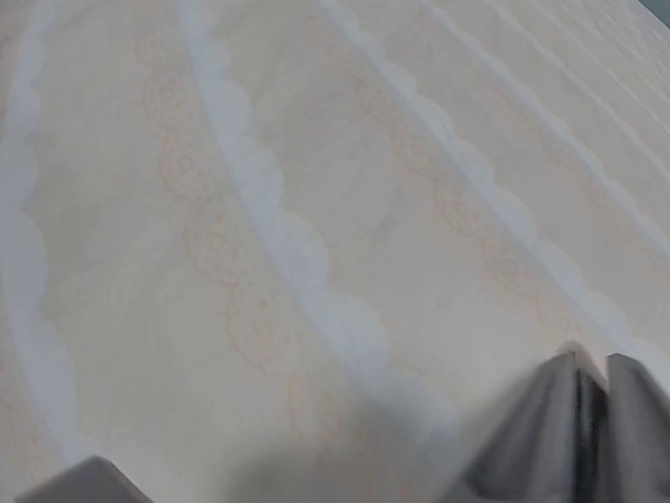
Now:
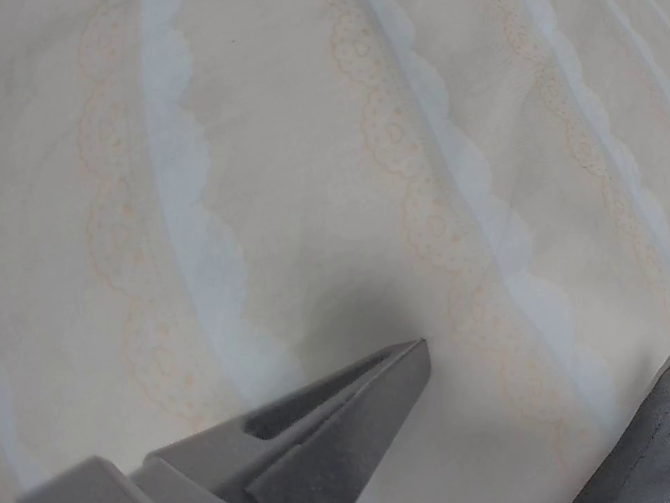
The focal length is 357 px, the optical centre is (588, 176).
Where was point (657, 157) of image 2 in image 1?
[434, 294]
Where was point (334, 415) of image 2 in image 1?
on the gripper
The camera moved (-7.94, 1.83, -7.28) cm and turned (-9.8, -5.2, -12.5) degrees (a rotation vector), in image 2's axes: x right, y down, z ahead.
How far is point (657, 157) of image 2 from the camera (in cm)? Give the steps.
Same point in image 1: (434, 294)
Lens distortion: too large to triangulate
Estimated depth ≈ 18.5 cm
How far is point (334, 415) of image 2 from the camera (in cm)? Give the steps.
Same point in image 1: it moves with the camera, so can't triangulate
Estimated depth ≈ 5.0 cm
